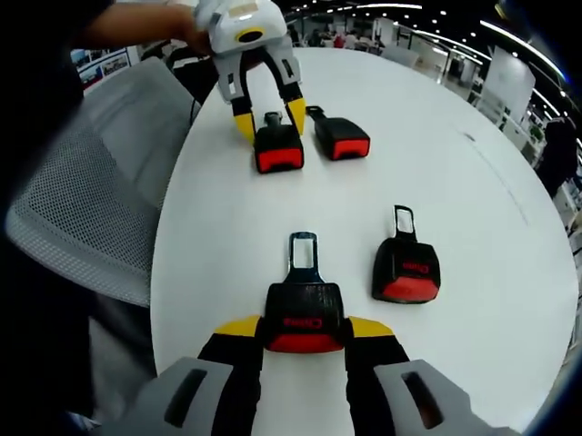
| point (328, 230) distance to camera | 0.17 m |
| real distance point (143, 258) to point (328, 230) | 0.20 m |
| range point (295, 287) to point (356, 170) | 0.15 m |
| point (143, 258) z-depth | 0.16 m |
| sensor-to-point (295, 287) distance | 0.12 m |
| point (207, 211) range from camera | 0.18 m |
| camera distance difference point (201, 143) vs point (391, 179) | 0.05 m |
